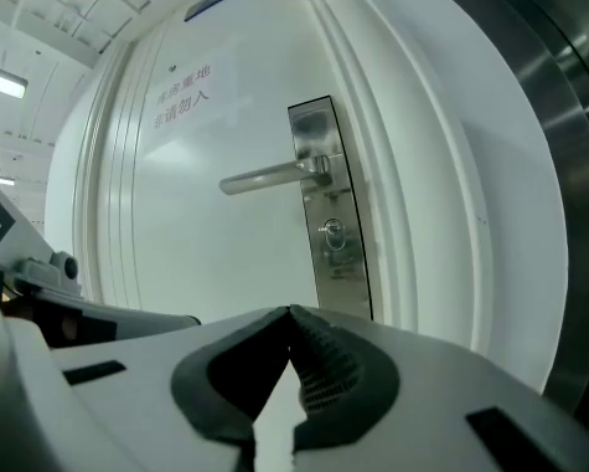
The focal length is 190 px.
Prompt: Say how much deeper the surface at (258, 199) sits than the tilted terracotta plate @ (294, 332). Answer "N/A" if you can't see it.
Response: N/A

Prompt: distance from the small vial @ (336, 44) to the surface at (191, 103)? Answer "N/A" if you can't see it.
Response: N/A

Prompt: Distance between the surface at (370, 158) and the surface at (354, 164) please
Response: 31 millimeters

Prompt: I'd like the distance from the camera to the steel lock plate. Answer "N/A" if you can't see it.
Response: 228 millimeters

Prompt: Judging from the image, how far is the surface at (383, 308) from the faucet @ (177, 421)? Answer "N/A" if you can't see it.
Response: N/A

